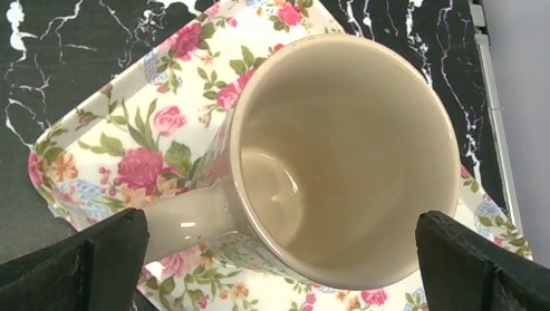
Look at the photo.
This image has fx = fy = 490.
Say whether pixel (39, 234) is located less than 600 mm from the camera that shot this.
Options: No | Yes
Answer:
Yes
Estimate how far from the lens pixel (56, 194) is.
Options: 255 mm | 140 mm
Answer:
255 mm
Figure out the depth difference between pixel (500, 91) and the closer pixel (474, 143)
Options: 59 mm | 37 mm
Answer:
59 mm
